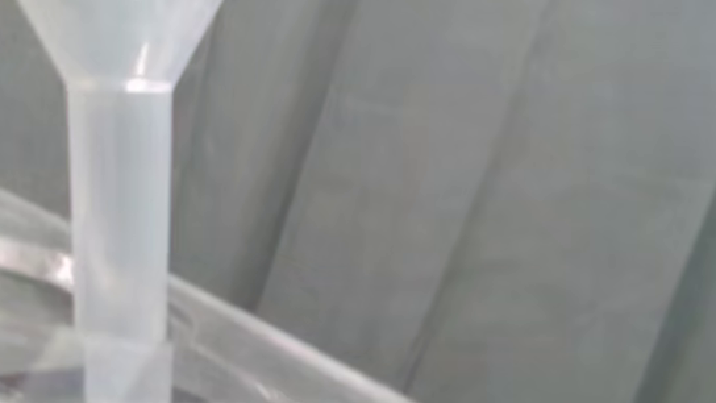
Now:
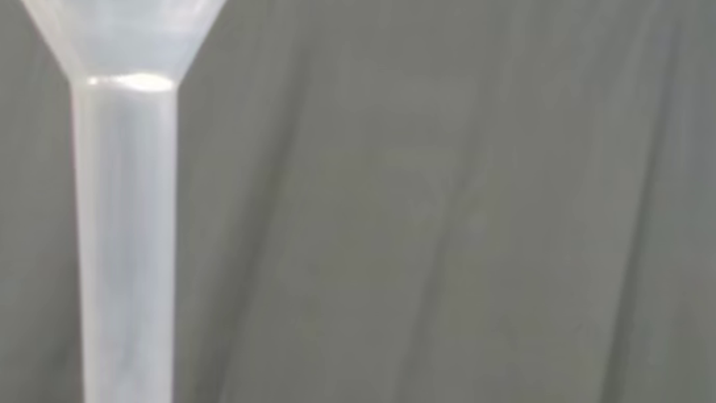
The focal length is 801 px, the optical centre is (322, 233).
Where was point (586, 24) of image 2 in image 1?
out of view
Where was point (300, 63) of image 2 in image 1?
out of view
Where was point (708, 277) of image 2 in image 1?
out of view
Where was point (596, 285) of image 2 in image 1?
out of view
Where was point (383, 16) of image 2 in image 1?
out of view
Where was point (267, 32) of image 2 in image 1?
out of view
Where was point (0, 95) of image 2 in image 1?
out of view
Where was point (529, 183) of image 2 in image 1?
out of view
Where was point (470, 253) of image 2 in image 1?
out of view
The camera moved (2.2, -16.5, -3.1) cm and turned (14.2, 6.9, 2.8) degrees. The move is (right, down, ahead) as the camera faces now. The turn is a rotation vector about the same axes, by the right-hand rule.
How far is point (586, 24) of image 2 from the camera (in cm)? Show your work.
Same point in image 1: out of view, so can't triangulate
Depth ≈ 95.6 cm
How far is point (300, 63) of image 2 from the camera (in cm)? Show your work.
Same point in image 1: out of view, so can't triangulate
Depth ≈ 101.1 cm
